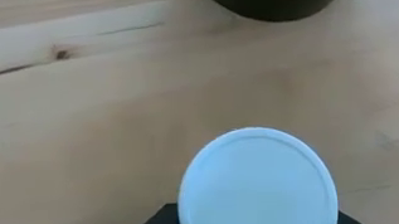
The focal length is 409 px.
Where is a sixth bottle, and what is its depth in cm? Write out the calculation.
Location: (257, 205)
Opposite edges: (178, 206), (337, 206)
Size in the image = 337 - 178 = 159 px
Real size ≈ 3.7 cm
Depth = focal length · real size / size in the image = 409 · 3.7 / 159 = 9.5 cm
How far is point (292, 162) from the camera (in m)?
0.097
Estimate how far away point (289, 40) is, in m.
0.189
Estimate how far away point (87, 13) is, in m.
0.183
